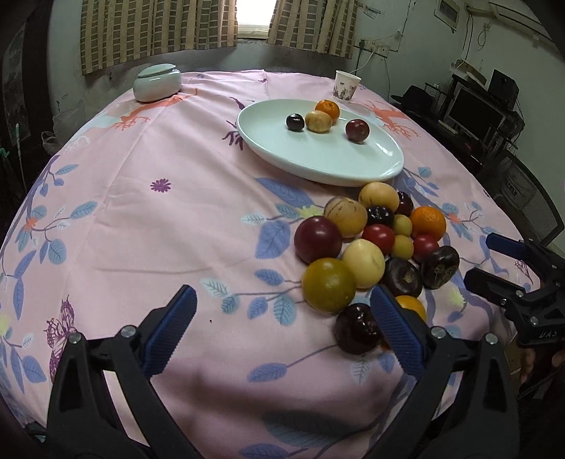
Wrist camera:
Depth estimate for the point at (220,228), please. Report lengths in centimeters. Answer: 19.5 cm
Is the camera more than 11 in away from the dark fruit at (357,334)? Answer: no
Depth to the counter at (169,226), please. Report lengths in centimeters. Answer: 18.7 cm
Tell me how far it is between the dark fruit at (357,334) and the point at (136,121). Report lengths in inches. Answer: 19.2 in
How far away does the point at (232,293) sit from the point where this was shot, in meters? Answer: 0.158 m
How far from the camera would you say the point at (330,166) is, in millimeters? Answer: 277 mm
